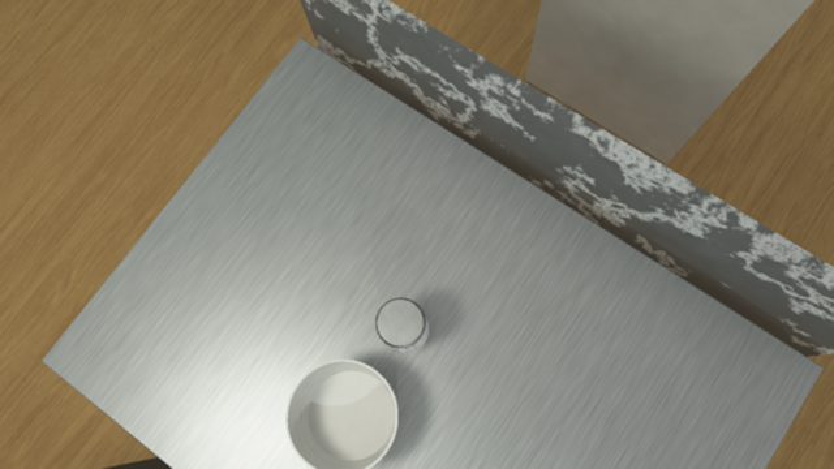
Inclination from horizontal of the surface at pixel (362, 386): 0 deg
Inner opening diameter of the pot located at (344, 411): 155 millimetres
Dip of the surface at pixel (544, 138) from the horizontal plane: 90 deg
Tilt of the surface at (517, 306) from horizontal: 0 deg
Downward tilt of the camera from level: 76 deg
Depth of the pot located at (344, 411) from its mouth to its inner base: 89 millimetres
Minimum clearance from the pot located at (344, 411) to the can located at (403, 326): 39 millimetres
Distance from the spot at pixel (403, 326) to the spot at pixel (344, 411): 189 millimetres
